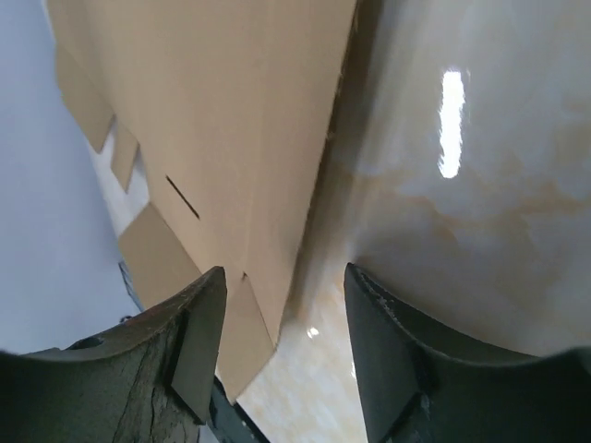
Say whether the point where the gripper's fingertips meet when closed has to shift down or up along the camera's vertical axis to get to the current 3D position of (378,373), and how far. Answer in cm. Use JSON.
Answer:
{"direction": "down", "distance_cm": 1.9}

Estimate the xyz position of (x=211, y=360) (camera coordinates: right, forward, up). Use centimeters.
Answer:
(-2.8, 12.1, -4.6)

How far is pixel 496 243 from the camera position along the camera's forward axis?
9.8cm

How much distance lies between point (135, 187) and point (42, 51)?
0.359m

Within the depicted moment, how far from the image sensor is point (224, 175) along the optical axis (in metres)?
0.218

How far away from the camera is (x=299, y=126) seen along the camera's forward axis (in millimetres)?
148

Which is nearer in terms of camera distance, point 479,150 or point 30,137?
point 479,150

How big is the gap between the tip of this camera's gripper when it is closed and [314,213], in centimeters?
3.0

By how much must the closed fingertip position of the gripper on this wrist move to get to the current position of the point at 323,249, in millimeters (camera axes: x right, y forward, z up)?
(16, 13, 9)

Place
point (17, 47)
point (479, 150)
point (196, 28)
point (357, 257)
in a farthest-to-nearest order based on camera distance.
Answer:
1. point (17, 47)
2. point (196, 28)
3. point (357, 257)
4. point (479, 150)

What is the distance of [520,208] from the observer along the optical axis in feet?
0.296

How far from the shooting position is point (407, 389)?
0.238 feet

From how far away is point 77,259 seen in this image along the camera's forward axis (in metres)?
0.675

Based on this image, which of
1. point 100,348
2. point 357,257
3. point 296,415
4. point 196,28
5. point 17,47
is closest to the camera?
point 100,348

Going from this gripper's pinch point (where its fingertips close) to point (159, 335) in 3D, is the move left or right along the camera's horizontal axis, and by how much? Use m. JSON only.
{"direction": "left", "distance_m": 0.026}

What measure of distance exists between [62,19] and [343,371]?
0.522 m

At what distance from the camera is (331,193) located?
145mm

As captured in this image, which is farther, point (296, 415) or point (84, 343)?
point (296, 415)

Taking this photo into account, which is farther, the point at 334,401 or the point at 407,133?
the point at 334,401

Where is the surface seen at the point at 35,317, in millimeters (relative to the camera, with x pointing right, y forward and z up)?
(-476, 655, -171)

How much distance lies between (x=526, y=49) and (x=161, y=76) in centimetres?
23.0

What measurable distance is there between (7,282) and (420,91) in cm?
75.2

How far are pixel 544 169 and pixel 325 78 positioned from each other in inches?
2.95

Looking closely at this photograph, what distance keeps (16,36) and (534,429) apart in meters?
0.743

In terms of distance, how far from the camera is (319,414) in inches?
8.60

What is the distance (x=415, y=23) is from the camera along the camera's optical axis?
3.79 inches

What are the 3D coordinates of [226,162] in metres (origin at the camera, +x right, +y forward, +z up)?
(-0.040, 0.210, 0.036)
